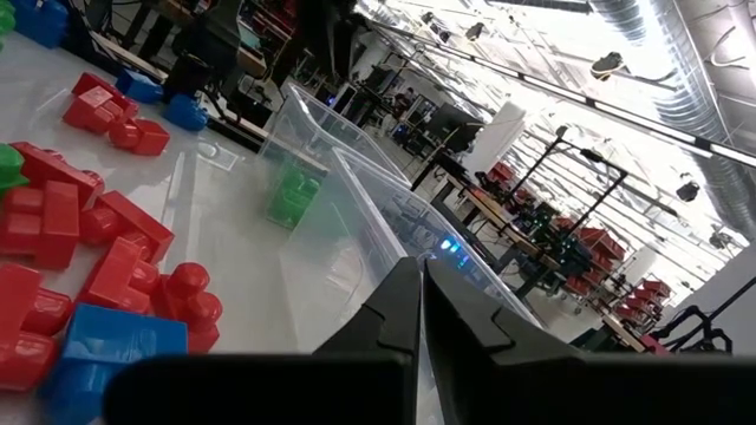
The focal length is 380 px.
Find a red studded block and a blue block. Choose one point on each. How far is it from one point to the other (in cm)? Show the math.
Red studded block: at (122, 281), depth ≈ 25.2 cm
Blue block: at (135, 84), depth ≈ 57.7 cm
Offset across the image ≈ 31.3 cm
Depth offset = 57.7 - 25.2 = 32.5 cm
Total distance = √(offset across the image² + depth offset²) = √(31.3² + 32.5²) = 45.1 cm
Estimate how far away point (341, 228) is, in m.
0.364
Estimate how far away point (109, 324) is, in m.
0.217
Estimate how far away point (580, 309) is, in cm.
408.3
